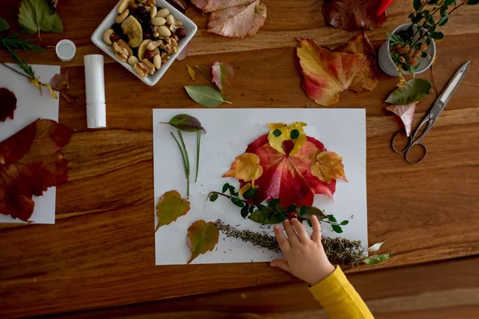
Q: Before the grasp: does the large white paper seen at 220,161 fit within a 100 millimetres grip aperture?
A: no
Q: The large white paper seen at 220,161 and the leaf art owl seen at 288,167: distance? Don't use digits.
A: ninety-five millimetres
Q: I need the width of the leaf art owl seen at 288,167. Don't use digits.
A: one hundred fifty-three millimetres
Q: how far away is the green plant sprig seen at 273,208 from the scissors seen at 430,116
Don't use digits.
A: two hundred fifty-seven millimetres
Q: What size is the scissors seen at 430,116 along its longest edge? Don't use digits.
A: one hundred sixty-four millimetres
